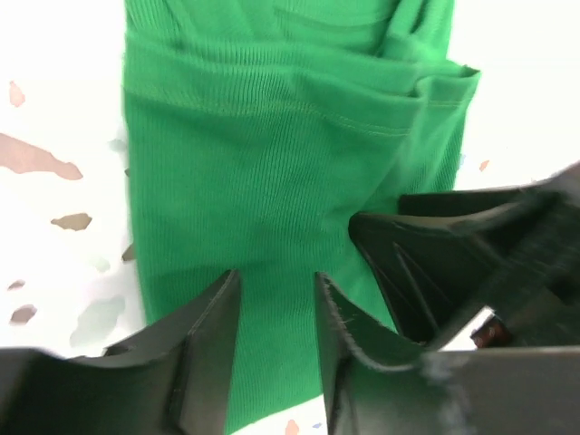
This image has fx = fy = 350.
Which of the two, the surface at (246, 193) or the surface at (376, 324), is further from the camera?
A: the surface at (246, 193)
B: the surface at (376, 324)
A
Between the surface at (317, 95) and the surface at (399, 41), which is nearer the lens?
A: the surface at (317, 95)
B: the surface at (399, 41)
A
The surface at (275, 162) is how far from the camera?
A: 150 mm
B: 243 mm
A
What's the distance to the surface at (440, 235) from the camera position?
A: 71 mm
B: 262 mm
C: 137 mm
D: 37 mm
C
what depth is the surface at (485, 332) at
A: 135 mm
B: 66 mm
A
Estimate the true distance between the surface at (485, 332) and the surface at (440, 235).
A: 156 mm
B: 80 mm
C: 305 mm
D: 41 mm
D
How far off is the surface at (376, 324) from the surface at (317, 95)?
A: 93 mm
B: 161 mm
A
